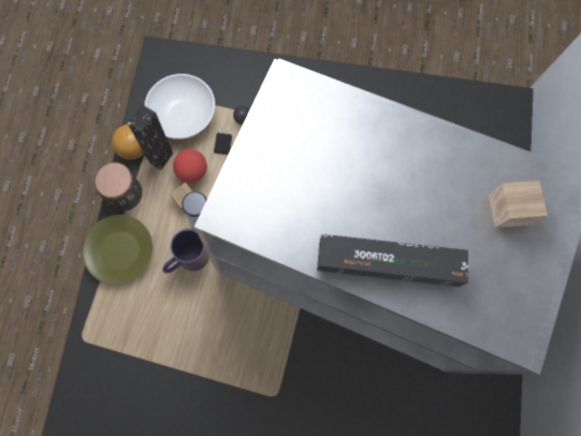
**How far does the box near <393, 260> lie from the point of view of this shot (feet)?**
2.5ft

**Estimate the distance from the camera to the mug near <187, 250>. Use feet.**
3.9ft

**What's the distance from my viewpoint to the spot at pixel <376, 340> (feet)?**
3.8ft

